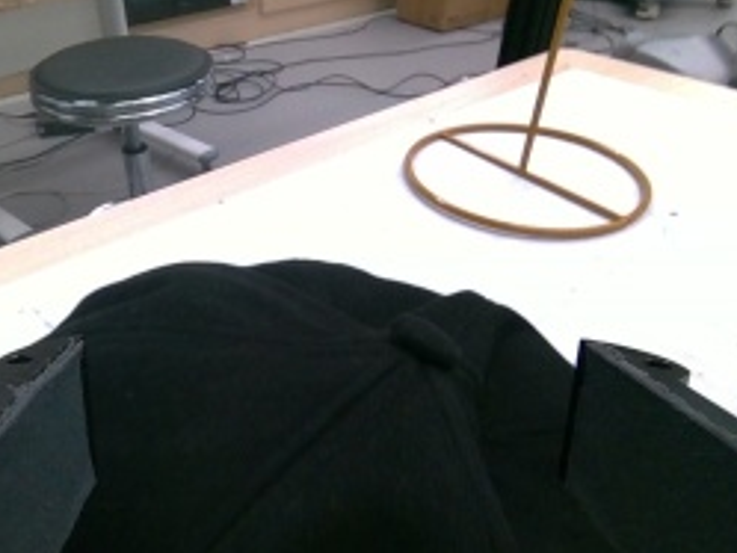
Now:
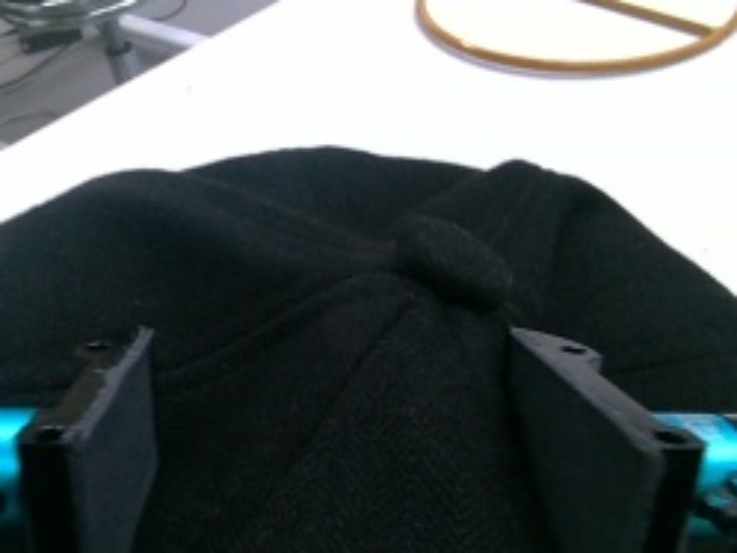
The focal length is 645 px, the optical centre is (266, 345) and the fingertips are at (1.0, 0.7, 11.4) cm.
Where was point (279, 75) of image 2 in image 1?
[291, 203]
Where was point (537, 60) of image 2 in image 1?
[491, 220]
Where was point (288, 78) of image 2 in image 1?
[298, 206]
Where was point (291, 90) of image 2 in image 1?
[300, 216]
